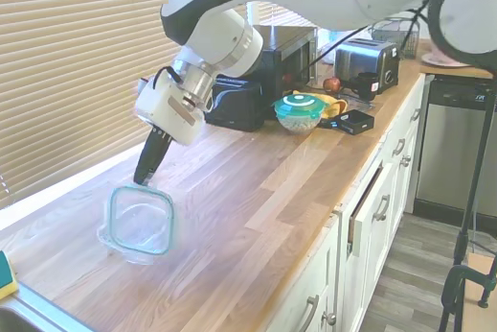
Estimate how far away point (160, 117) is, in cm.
63.0
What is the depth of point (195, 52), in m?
0.61
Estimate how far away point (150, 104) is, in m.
0.60
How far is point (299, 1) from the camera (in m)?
0.48
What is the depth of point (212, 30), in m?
0.58
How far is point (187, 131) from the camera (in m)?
0.74
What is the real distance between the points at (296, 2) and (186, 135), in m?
0.36
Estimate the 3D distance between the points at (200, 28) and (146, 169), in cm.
26.6
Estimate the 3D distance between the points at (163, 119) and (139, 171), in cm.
10.9
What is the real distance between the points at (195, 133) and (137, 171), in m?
0.15
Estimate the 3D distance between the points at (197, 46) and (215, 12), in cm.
7.2
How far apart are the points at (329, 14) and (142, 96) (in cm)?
31.9
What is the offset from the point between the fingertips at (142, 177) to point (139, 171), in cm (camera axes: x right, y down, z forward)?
-0.3, -1.3, -0.6
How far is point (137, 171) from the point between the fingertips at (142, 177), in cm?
1.5
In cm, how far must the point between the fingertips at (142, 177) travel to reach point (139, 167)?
2.0
